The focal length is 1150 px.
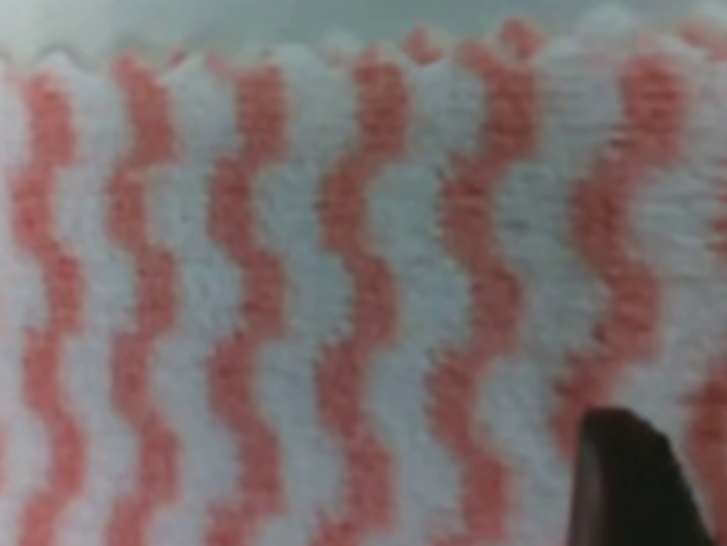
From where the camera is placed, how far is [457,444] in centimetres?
13.8

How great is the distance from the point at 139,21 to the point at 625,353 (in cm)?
7.3

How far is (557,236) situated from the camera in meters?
0.133

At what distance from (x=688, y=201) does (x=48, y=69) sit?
0.081 m

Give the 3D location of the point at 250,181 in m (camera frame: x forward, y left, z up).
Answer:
(0.140, 0.014, 0.011)

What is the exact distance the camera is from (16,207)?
0.149 meters

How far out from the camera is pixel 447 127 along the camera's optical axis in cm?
13.4

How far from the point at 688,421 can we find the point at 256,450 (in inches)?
2.04

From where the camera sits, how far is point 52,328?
0.492 ft

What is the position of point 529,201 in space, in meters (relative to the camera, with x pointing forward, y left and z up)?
(0.133, -0.019, 0.008)

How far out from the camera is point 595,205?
131 millimetres

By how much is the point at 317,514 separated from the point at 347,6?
0.062 m

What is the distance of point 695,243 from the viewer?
0.131 m

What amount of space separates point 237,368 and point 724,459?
0.192 feet

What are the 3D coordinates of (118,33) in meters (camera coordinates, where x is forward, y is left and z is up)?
(0.147, 0.032, 0.031)

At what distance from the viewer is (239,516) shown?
14.6 centimetres

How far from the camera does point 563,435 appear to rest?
135 millimetres
